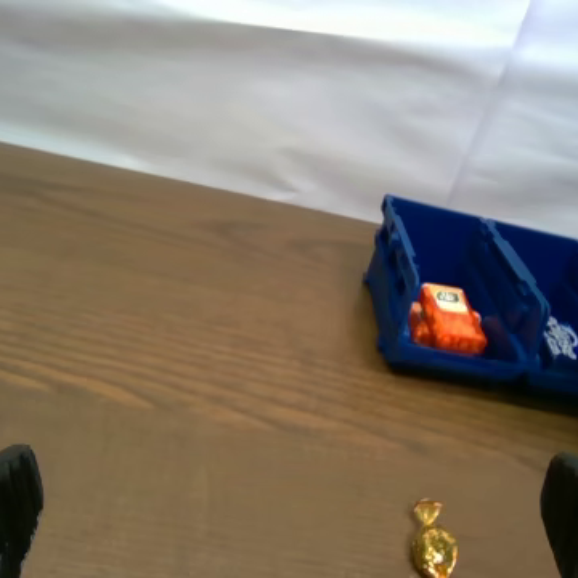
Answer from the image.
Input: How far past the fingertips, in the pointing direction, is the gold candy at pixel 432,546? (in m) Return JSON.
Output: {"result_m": 0.115}
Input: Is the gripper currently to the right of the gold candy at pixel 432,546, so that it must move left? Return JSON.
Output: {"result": false}
